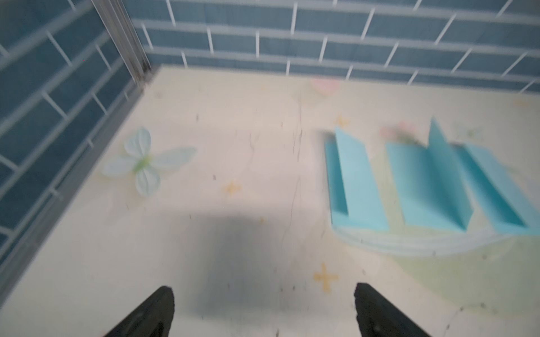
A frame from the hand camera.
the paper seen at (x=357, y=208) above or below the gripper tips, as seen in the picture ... above
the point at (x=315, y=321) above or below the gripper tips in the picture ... below
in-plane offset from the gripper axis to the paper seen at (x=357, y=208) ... 10.8 cm to the right, then 3.8 cm down
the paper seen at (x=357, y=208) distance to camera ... 21.8 cm
